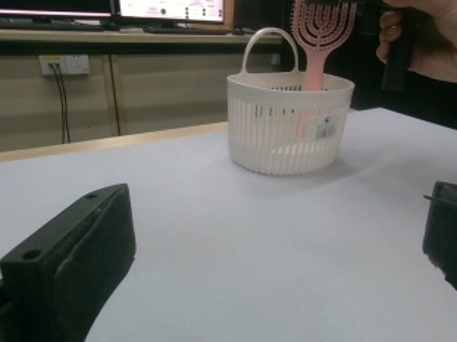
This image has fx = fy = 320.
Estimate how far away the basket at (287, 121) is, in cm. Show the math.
True size ≈ 13.9 cm
Edge pixels: (228, 89), (344, 121)
Size in the image = √((344 − 228)² + (121 − 89)²) = 120 px
Depth = focal length × true size / size in the image = 320 × 13.9 / 120 = 37.1 cm
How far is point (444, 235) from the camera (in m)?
0.081
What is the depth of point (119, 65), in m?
1.370
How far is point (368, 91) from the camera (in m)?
1.300
